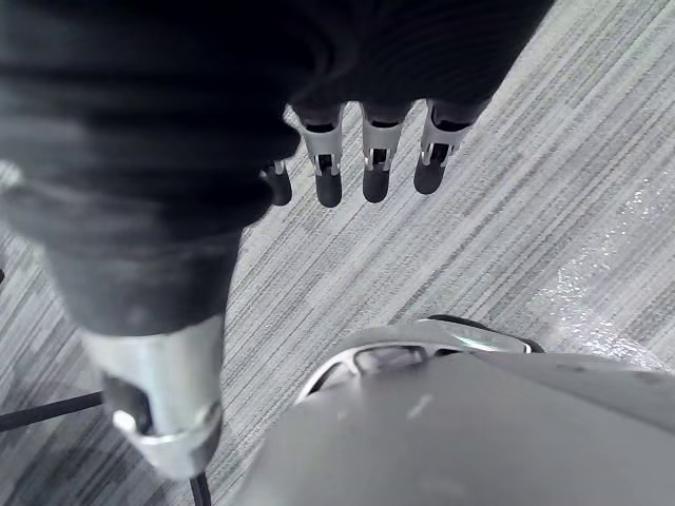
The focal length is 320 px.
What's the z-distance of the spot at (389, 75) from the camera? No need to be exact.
about 0.07 metres
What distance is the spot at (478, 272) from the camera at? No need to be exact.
about 0.55 metres
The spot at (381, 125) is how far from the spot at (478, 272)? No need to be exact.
about 0.48 metres
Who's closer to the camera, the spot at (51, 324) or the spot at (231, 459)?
the spot at (231, 459)
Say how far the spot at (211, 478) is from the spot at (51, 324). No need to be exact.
about 0.61 metres
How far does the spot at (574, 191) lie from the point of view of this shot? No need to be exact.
about 0.52 metres
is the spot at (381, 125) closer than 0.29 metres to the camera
yes
